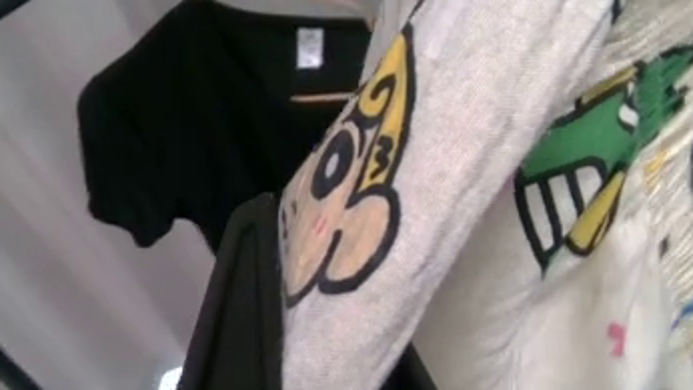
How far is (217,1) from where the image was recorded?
1.865 feet

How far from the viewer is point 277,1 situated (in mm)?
575

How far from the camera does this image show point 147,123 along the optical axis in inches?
25.41

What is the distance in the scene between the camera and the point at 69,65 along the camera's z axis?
851mm

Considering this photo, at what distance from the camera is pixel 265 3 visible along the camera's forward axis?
574mm

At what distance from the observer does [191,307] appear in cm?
138.0

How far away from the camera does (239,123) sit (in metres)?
0.63

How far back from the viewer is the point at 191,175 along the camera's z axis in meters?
0.69

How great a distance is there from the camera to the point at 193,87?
60.9 cm
